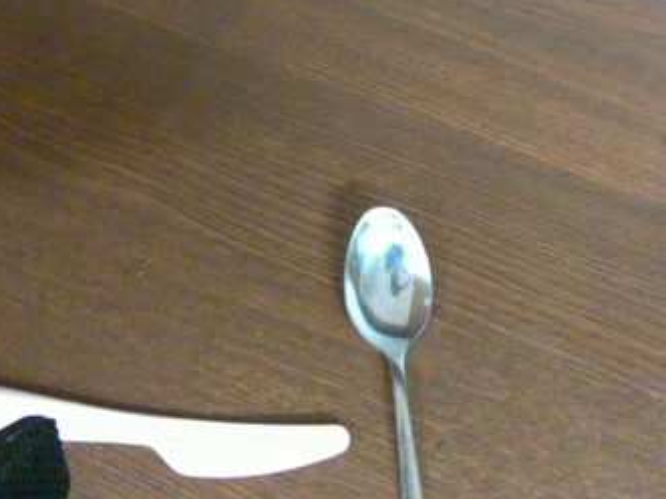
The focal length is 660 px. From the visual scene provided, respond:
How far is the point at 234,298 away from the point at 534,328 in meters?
0.142

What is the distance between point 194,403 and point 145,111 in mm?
159

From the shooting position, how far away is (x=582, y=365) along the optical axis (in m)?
0.298

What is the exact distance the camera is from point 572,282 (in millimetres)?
313

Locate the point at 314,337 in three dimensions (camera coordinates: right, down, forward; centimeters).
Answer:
(-0.8, 4.0, 30.5)

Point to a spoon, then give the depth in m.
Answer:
(391,286), 0.296 m

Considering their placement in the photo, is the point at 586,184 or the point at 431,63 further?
the point at 431,63

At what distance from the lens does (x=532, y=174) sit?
0.338 metres

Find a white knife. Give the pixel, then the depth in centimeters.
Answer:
(137, 441), 28.7 centimeters

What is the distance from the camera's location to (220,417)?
11.47 inches

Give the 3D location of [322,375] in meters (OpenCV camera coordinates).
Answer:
(-0.004, 0.056, 0.298)

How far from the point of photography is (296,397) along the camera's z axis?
0.294 m

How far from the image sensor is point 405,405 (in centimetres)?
29.1

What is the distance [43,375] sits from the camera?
0.300 meters

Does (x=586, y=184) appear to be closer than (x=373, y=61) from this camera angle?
Yes

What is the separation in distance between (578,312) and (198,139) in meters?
0.212

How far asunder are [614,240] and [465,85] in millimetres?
118

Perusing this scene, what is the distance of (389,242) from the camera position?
0.297m
